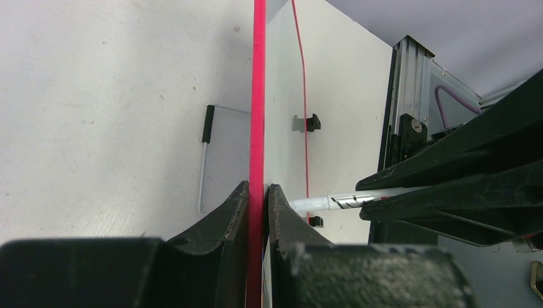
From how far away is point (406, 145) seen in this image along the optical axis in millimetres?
530

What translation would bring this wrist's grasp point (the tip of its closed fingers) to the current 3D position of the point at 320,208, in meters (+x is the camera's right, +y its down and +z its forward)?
(0.036, 0.014, 0.019)

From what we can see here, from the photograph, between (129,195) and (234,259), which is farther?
(129,195)

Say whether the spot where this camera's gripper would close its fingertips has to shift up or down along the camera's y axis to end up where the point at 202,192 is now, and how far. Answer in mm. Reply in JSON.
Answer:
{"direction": "down", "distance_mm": 28}

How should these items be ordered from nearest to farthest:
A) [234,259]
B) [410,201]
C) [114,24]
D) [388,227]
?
[234,259] < [410,201] < [114,24] < [388,227]

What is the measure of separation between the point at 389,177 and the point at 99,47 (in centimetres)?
36.7

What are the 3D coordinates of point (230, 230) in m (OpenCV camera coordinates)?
(-0.012, 0.022, 0.083)

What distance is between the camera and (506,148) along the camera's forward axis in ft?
0.438

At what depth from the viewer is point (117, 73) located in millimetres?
343

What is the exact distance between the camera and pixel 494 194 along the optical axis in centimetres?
12.6

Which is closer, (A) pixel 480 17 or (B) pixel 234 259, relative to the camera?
(B) pixel 234 259

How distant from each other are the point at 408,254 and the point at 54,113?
377 mm

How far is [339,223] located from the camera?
0.430 meters

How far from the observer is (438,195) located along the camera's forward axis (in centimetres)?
14.1

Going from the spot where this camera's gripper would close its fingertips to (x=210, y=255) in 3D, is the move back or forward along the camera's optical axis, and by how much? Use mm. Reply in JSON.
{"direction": "back", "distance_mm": 97}

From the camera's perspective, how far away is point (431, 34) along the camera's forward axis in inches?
24.42

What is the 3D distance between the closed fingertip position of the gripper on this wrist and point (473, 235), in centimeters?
13.3

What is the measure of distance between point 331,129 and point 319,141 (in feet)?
0.114

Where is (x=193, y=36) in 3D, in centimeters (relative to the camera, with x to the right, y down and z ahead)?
(-11.2, -17.5, 40.1)

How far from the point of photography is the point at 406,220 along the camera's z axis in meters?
0.170

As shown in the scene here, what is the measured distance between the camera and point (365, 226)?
1.480ft

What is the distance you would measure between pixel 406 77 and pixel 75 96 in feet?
1.977

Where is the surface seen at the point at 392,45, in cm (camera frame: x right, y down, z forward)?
(29.6, -26.9, 66.3)

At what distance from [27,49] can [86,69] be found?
0.059 m

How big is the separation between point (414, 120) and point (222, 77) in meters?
0.396

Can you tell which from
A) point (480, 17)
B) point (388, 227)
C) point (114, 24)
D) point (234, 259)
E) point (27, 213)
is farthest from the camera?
point (480, 17)

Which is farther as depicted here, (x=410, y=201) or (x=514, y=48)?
(x=514, y=48)
